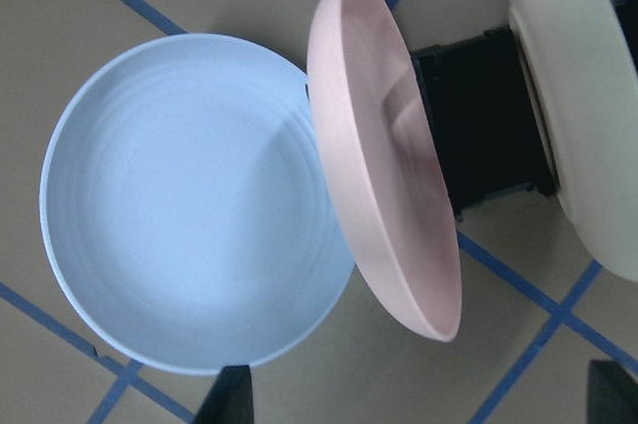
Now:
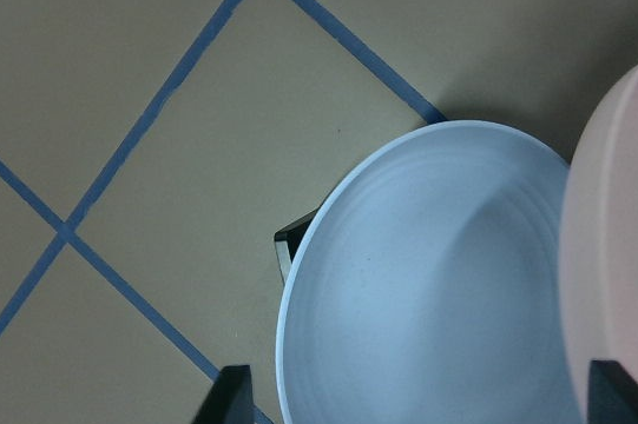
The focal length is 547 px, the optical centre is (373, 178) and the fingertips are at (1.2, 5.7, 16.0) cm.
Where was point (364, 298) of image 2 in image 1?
[134, 184]
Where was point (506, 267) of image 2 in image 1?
[268, 161]
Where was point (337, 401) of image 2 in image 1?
[116, 264]
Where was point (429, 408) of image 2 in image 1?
[205, 275]
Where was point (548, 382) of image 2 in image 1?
[314, 255]
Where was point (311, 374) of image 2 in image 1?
[86, 245]
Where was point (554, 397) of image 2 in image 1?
[319, 267]
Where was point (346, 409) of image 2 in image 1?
[124, 271]
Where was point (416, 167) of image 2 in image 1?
[174, 75]
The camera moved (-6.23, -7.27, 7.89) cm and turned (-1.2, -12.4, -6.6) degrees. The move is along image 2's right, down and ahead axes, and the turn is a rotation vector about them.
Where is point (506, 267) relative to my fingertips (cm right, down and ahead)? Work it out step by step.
In image 1: (268, 161)
Lens distortion: small
Without the rotation = (268, 161) rotated by (1.2, 12.4, 6.6) degrees = (391, 145)
Disparity in y = 145 - 267 = -122 px
Pixels from centre = 145 - 178 = -33 px
Depth = (focal length * move down - pixels from centre * move ahead) / disparity = (547 * (-7.27) - (-33) * 7.89) / (-122) = (-3976.69 - (-260.37)) / (-122) = -3716.32 / (-122) = 30.5 cm
Right of the camera = (x - centre x) * depth / focal length = (506 - 373) * 30.5 / 547 = 7.4 cm
Down from the camera = (y - centre y) * depth / focal length = (267 - 178) * 30.5 / 547 = 5.0 cm
From the fingertips = (right, down, depth) - fingertips = (7.4, 5.0, 30.5) - (1.2, 5.7, 16.0) = (6.2, -0.7, 14.5) cm
Between the fingers? no
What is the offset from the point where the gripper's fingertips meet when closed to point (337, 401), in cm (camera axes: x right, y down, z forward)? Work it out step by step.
In image 1: (116, 264)
Lens distortion: small
Without the rotation = (116, 264) rotated by (1.2, 12.4, 6.6) degrees = (243, 225)
Disparity in y = 225 - 401 = -176 px
Pixels from centre = 225 - 178 = 47 px
Depth = (focal length * move down - pixels from centre * move ahead) / disparity = (547 * (-7.27) - 47 * 7.89) / (-176) = (-3976.69 - 370.83) / (-176) = -4347.52 / (-176) = 24.7 cm
Right of the camera = (x - centre x) * depth / focal length = (337 - 373) * 24.7 / 547 = -1.6 cm
Down from the camera = (y - centre y) * depth / focal length = (401 - 178) * 24.7 / 547 = 10.1 cm
From the fingertips = (right, down, depth) - fingertips = (-1.6, 10.1, 24.7) - (1.2, 5.7, 16.0) = (-2.8, 4.4, 8.7) cm
Between the fingers? no
